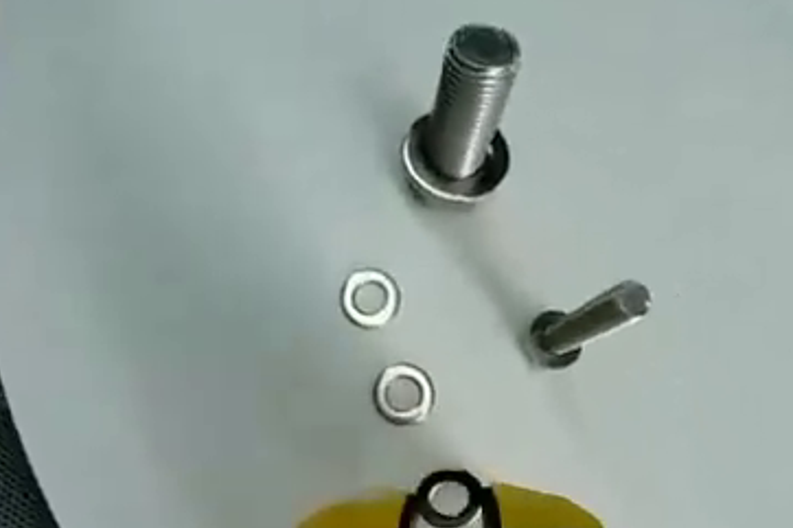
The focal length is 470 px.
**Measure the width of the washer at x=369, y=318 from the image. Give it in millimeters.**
about 19 mm

